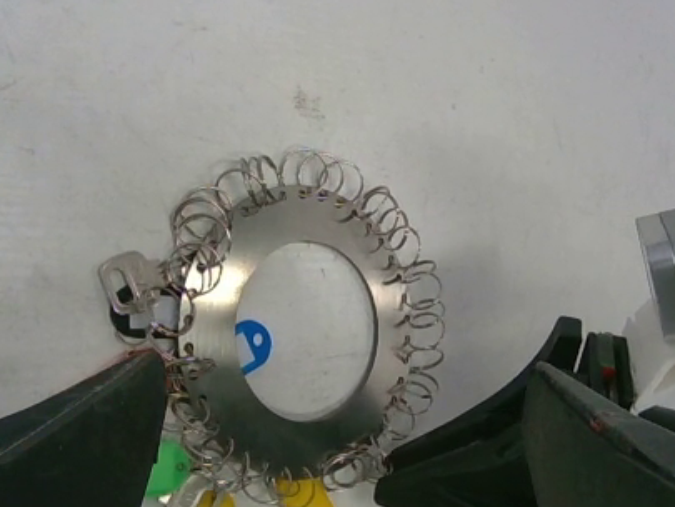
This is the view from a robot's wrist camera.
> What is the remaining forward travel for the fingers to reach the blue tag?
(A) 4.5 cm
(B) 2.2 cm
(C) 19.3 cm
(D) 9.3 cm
D
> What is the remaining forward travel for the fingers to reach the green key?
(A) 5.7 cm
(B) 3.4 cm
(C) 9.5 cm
B
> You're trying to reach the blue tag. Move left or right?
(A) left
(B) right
A
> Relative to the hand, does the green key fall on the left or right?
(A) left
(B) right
A
